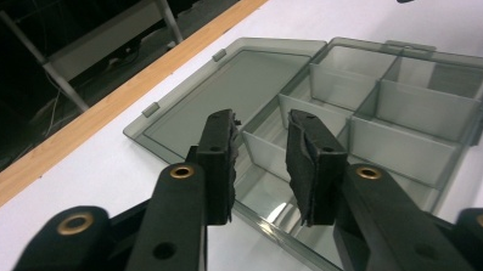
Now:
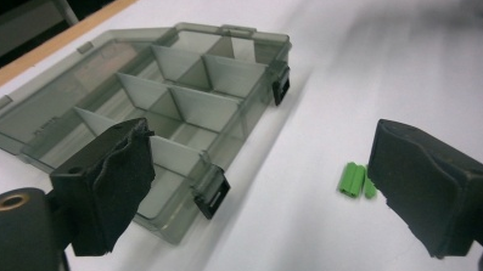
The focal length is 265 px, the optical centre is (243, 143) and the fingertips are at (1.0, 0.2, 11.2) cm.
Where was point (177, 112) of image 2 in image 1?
[346, 144]
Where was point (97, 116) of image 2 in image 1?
[265, 141]
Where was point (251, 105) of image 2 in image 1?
[462, 149]
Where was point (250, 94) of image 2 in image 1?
[461, 136]
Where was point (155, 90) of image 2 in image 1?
[330, 120]
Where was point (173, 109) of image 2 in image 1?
[344, 142]
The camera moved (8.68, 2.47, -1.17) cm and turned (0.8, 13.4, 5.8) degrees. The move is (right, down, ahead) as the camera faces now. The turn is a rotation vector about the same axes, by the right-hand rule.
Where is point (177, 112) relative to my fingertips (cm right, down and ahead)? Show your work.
In image 1: (346, 144)
Lens distortion: small
Corrected for the turn = (346, 144) rotated by (-0.8, -13.4, -5.8) degrees = (279, 141)
Disparity in x = 279 − 177 = 102 px
Pixels from centre = 279 − 243 = 36 px
Depth = (focal length × move right − pixels from centre × move ahead) ÷ disparity = (265 × 8.68 − 36 × (-1.17)) ÷ 102 = (2300.2 − (-42.12)) ÷ 102 = 2342.32 ÷ 102 = 23.0 cm
Right of the camera = (x − centre x) × depth ÷ focal length = (177 − 243) × 23.0 ÷ 265 = -5.7 cm
Down from the camera = (y − centre y) × depth ÷ focal length = (112 − 143) × 23.0 ÷ 265 = -2.7 cm
Offset = (right, down, depth) − fingertips = (-5.7, -2.7, 23.0) − (1.0, 0.2, 11.2) = (-6.7, -2.9, 11.8) cm
Between the fingers? no
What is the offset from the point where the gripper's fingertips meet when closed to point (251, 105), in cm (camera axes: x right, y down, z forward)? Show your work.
In image 1: (462, 149)
Lens distortion: small
Corrected for the turn = (462, 149) rotated by (-0.8, -13.4, -5.8) degrees = (373, 135)
Disparity in x = 373 − 251 = 122 px
Pixels from centre = 373 − 243 = 130 px
Depth = (focal length × move right − pixels from centre × move ahead) ÷ disparity = (265 × 8.68 − 130 × (-1.17)) ÷ 122 = (2300.2 − (-152.1)) ÷ 122 = 2452.3 ÷ 122 = 20.1 cm
Right of the camera = (x − centre x) × depth ÷ focal length = (251 − 243) × 20.1 ÷ 265 = 0.6 cm
Down from the camera = (y − centre y) × depth ÷ focal length = (105 − 143) × 20.1 ÷ 265 = -2.9 cm
Offset = (right, down, depth) − fingertips = (0.6, -2.9, 20.1) − (1.0, 0.2, 11.2) = (-0.4, -3.1, 8.9) cm
Between the fingers? no
